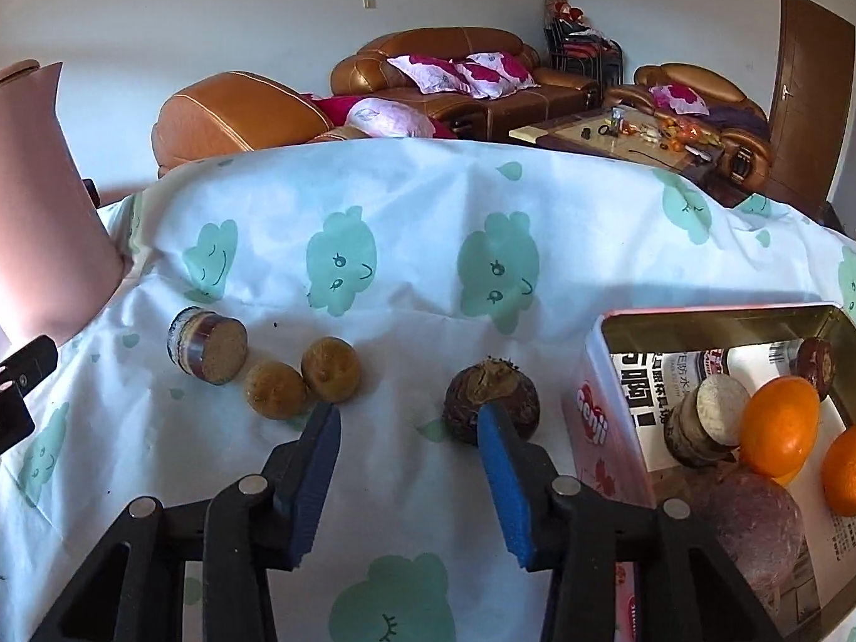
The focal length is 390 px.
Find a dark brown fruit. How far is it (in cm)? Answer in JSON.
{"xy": [495, 379], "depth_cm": 14.4}
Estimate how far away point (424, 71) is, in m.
1.95
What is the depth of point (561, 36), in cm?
290.1
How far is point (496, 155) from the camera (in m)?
0.20
